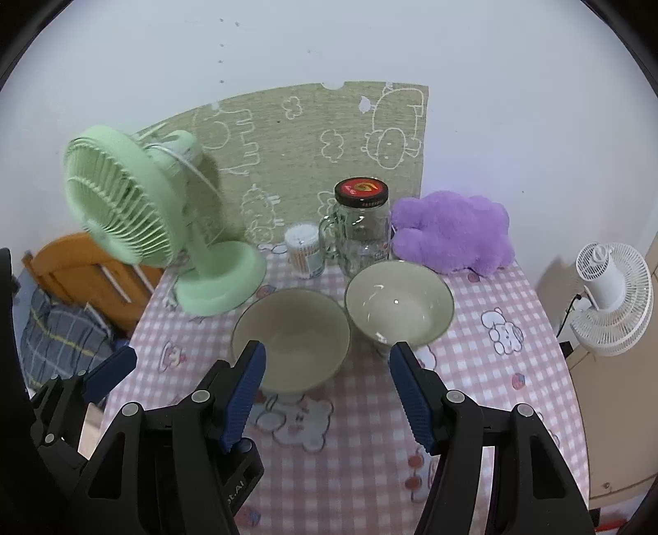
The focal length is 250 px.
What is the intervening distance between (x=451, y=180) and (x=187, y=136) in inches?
16.87

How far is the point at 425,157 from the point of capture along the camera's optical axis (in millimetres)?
353

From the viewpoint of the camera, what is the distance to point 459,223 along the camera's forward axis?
0.34 metres

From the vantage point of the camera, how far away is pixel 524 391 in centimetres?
23.3

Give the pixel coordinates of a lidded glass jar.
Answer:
(362, 226)

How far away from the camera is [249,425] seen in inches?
9.91

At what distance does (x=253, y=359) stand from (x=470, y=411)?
8.5 cm

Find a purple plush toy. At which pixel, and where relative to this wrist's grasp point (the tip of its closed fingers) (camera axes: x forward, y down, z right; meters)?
(452, 230), offset (0.219, -0.116, 0.192)

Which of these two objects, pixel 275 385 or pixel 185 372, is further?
pixel 185 372

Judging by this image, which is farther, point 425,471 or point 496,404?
point 496,404

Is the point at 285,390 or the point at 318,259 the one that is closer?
the point at 285,390

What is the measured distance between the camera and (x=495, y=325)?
30.9cm

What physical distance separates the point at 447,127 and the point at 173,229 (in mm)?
404

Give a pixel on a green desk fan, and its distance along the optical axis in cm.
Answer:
(135, 214), 18.8 cm

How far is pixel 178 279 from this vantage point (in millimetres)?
413

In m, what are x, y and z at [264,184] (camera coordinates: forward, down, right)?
(0.402, -0.168, -0.107)

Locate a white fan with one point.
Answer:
(612, 296)

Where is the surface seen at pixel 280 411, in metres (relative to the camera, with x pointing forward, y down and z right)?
(0.264, 0.150, -0.053)

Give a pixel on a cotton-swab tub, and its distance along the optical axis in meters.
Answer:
(304, 246), 0.363 meters

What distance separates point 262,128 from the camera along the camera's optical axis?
0.33m

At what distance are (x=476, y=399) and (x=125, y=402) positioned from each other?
488mm

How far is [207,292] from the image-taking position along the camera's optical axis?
37.9 cm
